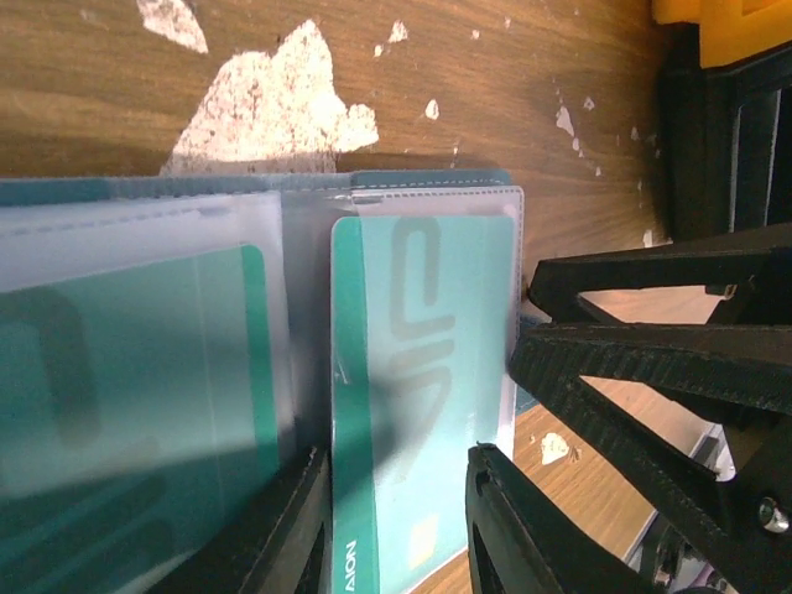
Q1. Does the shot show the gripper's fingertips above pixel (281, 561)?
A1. Yes

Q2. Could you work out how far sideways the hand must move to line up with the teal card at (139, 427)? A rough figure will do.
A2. Left 0.03 m

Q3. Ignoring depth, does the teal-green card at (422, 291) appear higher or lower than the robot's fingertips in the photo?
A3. Higher

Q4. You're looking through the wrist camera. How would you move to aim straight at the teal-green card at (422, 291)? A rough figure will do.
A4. Right 0.01 m, up 0.03 m

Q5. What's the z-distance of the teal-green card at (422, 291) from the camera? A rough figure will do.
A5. 0.10 m

